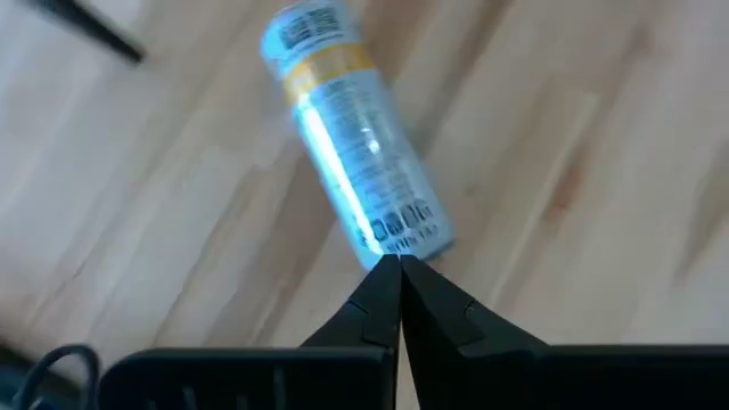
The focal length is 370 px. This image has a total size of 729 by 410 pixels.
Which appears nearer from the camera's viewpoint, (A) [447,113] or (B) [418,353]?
(B) [418,353]

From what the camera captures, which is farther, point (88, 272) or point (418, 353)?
point (88, 272)

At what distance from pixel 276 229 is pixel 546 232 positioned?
0.593 ft

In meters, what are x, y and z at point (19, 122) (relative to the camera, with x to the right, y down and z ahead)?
(-0.226, -0.056, 0.238)

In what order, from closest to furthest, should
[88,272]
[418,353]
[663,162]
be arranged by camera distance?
[418,353], [88,272], [663,162]

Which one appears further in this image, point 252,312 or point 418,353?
point 252,312

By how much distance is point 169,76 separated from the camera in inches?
9.59

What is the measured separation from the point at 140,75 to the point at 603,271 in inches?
13.29

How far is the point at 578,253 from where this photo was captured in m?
0.249

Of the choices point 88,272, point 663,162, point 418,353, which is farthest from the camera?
point 663,162

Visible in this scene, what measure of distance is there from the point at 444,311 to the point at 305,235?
180mm

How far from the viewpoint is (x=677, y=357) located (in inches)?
1.38

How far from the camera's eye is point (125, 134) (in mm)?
240

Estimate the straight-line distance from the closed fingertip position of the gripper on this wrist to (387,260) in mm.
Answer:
11

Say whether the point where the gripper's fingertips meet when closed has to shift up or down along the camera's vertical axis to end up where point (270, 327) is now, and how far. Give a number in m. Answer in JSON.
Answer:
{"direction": "down", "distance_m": 0.057}

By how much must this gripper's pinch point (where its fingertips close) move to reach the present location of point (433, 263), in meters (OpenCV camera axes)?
(0.034, 0.017, 0.134)

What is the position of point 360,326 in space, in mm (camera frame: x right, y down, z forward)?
(-1, 20, 64)

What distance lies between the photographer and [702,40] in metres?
0.261

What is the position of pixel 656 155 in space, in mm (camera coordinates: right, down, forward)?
(203, -37, 255)

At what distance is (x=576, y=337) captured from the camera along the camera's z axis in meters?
0.245

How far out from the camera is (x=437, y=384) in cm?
7.0

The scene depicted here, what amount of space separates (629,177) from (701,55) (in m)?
0.104

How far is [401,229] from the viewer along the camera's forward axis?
192mm

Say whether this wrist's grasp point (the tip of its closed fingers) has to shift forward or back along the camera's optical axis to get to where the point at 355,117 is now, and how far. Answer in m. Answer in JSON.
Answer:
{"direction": "forward", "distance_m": 0.085}

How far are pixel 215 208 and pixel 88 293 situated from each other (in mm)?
96

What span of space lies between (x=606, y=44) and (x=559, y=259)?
155 millimetres

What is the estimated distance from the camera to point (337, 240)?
0.242m
